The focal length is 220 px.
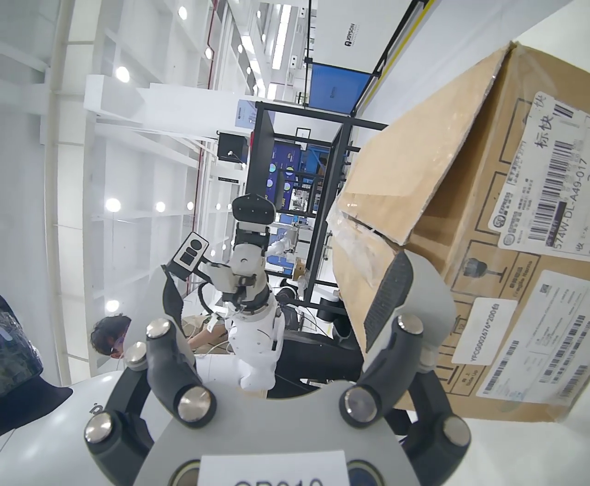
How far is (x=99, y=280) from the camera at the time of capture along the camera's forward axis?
3.706 meters

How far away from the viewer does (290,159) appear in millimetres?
3189

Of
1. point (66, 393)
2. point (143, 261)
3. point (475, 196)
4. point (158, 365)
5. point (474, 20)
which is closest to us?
point (158, 365)

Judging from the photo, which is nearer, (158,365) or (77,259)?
(158,365)

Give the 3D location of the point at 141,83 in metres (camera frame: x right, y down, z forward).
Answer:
(-2.621, -2.831, 3.799)

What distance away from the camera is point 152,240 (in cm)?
484.2

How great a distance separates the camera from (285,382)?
2.625ft

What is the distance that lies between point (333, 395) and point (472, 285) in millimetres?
119

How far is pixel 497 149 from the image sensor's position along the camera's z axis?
108mm

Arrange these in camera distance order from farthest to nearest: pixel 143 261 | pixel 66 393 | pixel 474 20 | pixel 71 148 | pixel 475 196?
1. pixel 143 261
2. pixel 71 148
3. pixel 474 20
4. pixel 66 393
5. pixel 475 196

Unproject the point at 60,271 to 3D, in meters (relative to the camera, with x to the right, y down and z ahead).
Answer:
(-3.385, 0.464, 3.166)

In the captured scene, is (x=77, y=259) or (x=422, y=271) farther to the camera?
(x=77, y=259)

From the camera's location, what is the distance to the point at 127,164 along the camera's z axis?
400.8 centimetres

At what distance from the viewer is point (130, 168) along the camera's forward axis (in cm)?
407.6

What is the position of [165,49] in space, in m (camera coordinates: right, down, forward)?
(-2.274, -3.576, 3.878)

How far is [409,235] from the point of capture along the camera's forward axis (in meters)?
0.130

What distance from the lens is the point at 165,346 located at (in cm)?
7.1

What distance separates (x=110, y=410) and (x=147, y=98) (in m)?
5.042

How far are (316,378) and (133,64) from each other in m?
5.219

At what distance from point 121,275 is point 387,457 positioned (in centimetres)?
522.9

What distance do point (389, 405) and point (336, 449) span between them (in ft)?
0.062

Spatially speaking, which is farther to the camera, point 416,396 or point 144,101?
point 144,101

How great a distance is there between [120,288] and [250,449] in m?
5.208
